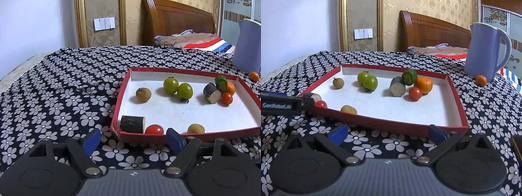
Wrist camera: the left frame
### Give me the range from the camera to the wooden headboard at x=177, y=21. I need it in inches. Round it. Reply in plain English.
The wooden headboard at x=177, y=21 has a depth from the camera of 52 inches.

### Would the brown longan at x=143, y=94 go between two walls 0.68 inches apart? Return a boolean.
false

